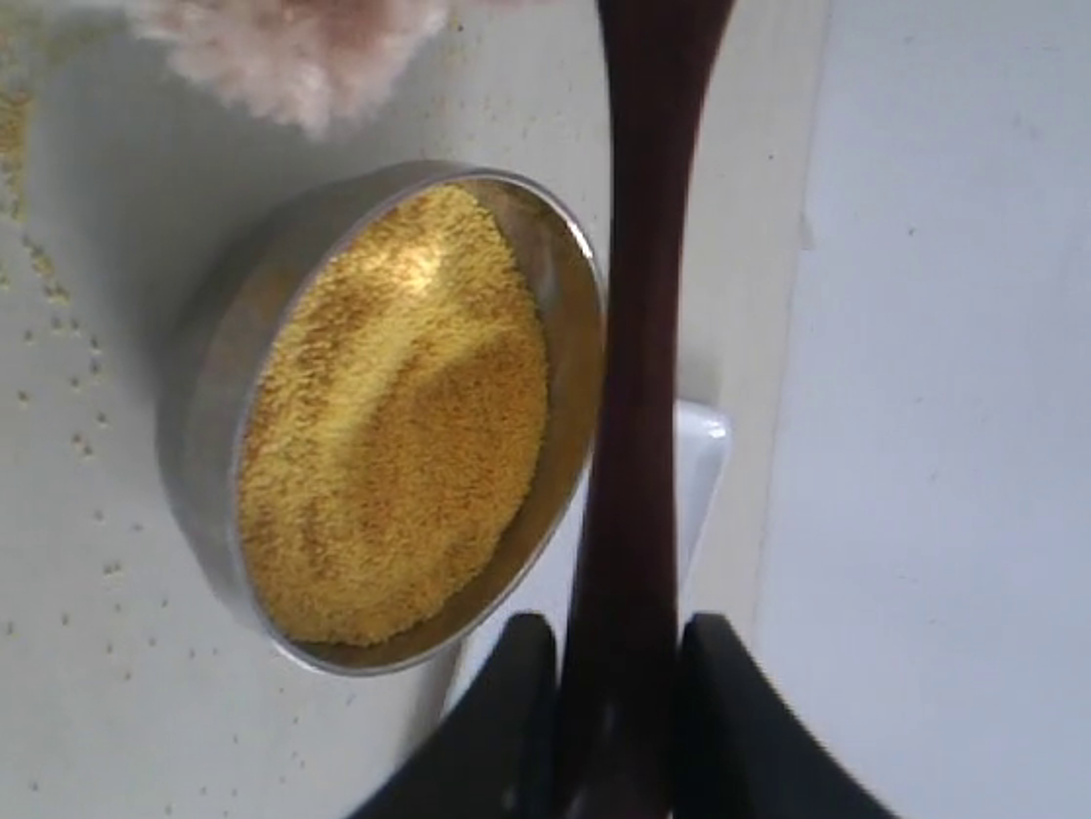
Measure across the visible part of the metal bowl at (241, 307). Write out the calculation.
True span ≈ 13.1 cm
Edges: (339, 673), (414, 163)
Span in pixels = √((414 − 339)² + (673 − 163)²) = 515 px
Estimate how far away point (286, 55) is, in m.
0.258
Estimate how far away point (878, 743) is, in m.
0.673
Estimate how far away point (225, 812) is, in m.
0.322
